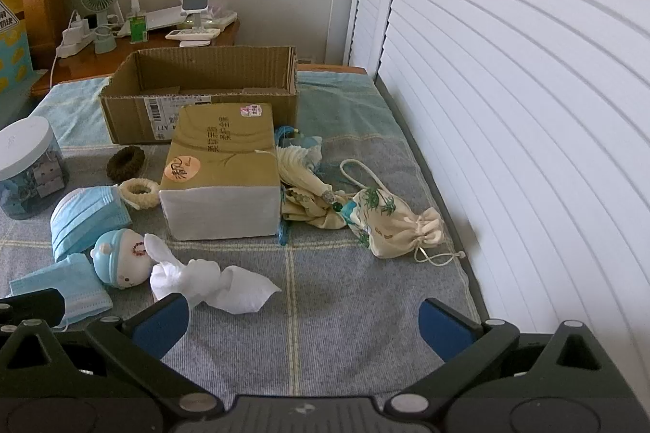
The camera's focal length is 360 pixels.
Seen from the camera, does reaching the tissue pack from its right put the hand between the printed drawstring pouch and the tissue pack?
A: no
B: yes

B

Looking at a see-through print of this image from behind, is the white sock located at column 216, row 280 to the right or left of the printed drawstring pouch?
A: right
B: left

A

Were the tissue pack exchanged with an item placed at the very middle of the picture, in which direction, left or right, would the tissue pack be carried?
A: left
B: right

B

